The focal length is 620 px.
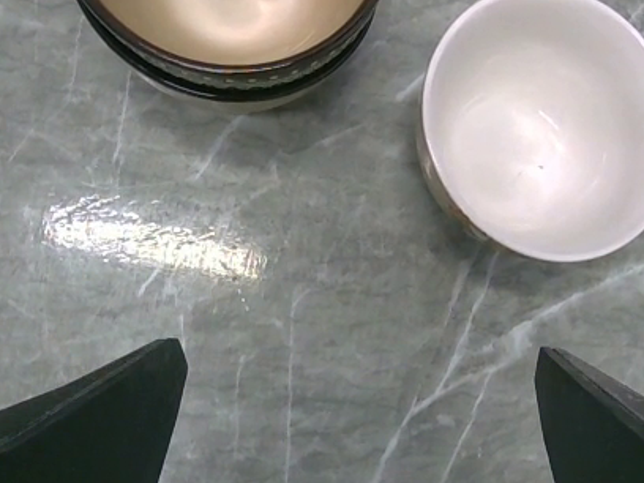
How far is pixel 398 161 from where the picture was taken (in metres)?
0.30

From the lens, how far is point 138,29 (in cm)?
22.7

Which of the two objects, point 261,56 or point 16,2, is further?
point 16,2

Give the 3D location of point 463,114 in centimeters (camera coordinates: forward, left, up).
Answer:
(29.3, -6.7, 6.0)

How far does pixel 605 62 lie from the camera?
0.27 m

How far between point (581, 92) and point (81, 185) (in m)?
0.23

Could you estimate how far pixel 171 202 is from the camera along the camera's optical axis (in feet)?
0.92

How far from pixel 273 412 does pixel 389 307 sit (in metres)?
0.07

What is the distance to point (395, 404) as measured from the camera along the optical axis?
11.07 inches

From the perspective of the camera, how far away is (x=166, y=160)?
0.928 ft

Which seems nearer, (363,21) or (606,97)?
(363,21)

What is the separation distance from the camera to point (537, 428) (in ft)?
0.95

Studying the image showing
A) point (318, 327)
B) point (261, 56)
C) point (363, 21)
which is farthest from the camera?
point (318, 327)

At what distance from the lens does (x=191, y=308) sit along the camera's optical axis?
10.83 inches

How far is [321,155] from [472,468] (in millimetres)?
164

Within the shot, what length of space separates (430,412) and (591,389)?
184mm

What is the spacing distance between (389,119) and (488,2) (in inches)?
2.90

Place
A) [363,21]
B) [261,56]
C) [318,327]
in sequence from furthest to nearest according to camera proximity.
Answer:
[318,327] → [261,56] → [363,21]

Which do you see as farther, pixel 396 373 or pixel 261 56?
pixel 396 373

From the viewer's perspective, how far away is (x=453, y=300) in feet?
0.96

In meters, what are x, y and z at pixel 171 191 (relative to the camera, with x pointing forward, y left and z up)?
(0.281, 0.065, 0.021)

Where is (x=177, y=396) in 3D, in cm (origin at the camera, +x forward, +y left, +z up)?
(14.9, 3.4, -3.7)

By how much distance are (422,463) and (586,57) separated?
20.0 centimetres
